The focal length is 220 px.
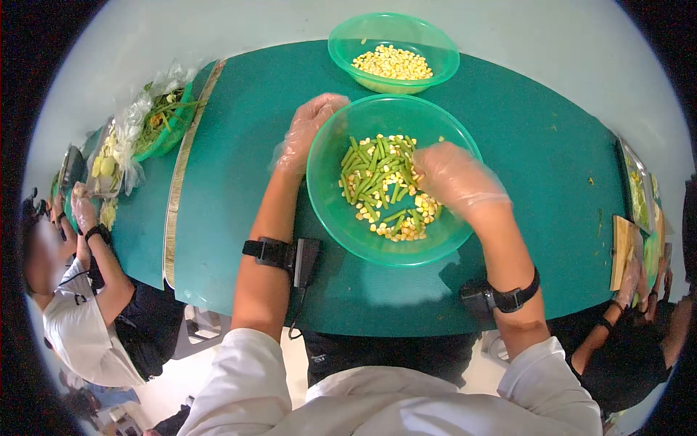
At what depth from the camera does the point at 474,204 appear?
207mm

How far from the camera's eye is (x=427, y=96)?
339mm

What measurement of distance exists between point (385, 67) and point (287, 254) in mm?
384

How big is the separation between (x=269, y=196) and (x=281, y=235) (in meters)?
0.055

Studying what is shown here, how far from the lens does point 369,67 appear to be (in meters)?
0.351

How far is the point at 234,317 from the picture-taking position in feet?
0.836

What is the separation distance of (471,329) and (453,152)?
0.338 meters

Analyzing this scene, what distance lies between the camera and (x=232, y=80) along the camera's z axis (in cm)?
37.0

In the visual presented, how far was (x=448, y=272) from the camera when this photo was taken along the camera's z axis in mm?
333

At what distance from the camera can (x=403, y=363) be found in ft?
1.384

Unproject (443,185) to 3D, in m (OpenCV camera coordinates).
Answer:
(0.090, -0.050, 0.230)

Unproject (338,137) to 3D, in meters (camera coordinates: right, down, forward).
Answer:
(-0.034, -0.140, 0.315)

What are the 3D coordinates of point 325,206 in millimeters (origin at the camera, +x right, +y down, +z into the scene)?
(-46, -31, 285)

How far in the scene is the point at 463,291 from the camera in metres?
0.336

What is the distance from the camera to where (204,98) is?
37.1 centimetres
